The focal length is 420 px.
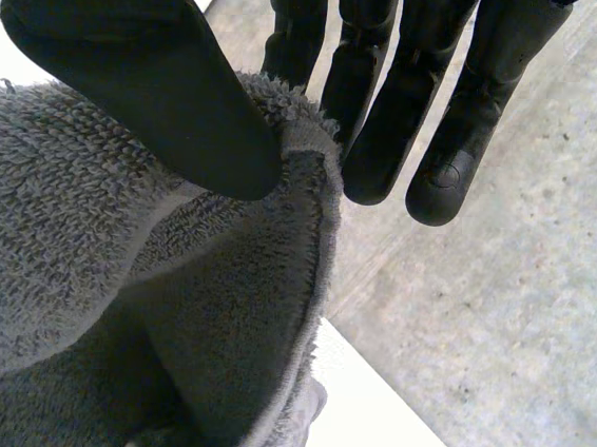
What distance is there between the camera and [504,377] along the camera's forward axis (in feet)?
1.83

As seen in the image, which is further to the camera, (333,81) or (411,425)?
(411,425)

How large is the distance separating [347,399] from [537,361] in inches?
10.27

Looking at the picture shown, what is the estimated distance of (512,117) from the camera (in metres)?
0.57

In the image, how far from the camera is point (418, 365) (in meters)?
0.60

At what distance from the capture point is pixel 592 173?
1.742 feet

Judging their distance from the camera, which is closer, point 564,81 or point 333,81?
point 333,81

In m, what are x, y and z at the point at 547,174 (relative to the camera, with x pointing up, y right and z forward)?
(0.066, 0.338, 0.552)

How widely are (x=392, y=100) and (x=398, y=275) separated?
0.53 m

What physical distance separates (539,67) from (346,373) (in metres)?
0.50

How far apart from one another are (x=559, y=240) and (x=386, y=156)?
52.6cm

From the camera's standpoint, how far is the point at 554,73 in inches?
21.88

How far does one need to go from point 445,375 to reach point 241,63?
630 mm

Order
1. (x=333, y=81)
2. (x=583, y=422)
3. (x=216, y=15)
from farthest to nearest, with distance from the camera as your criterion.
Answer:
(x=216, y=15)
(x=583, y=422)
(x=333, y=81)

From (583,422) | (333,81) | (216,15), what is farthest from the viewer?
(216,15)

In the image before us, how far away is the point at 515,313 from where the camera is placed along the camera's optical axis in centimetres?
55.8

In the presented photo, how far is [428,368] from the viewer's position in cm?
59.9

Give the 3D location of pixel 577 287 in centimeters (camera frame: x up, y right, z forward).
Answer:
(-8.3, 36.2, 53.0)

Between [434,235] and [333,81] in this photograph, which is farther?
[434,235]

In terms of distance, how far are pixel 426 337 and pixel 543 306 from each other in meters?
0.16

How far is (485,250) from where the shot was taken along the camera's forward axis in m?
0.58

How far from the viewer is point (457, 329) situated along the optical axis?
586mm

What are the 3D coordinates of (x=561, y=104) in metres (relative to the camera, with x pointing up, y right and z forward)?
(0.161, 0.358, 0.550)
